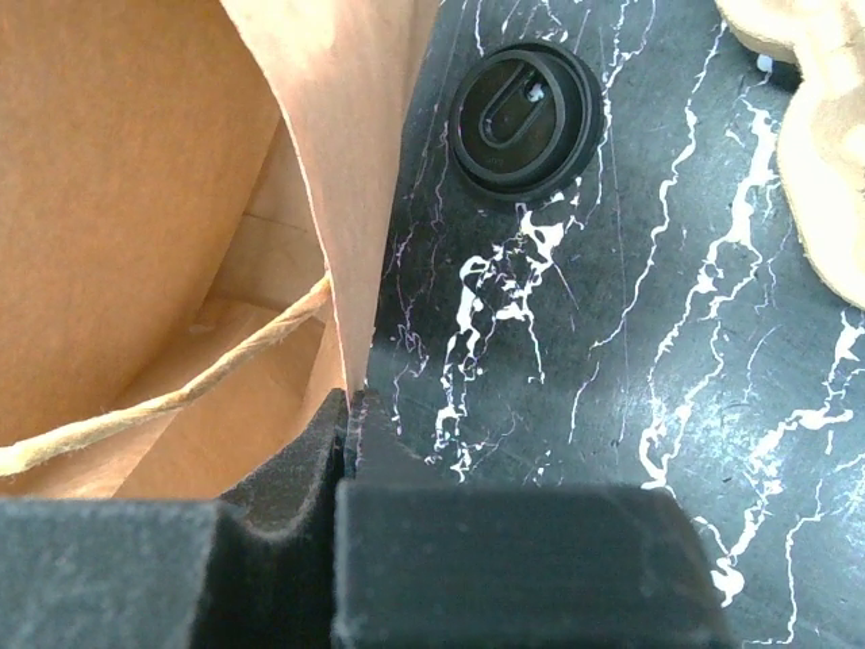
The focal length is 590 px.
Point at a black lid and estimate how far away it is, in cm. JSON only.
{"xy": [526, 118], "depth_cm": 32.0}
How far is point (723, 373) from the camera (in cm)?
30.0
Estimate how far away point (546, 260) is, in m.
0.352
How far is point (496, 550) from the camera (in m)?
0.031
